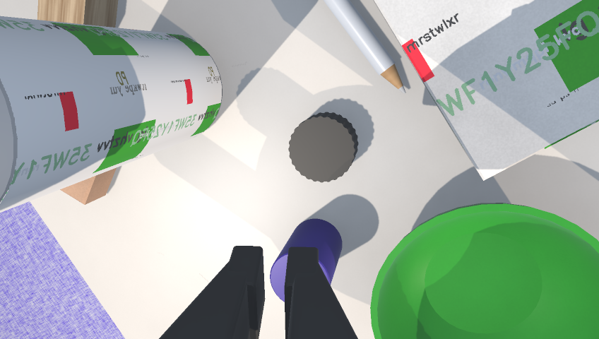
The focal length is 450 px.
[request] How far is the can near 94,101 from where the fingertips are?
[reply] ~7.2 cm.
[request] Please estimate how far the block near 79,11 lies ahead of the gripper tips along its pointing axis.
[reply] ~11.7 cm.
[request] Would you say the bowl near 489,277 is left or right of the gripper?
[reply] Right.
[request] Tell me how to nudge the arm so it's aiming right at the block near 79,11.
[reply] Left by 9.9 cm / up by 5.5 cm.
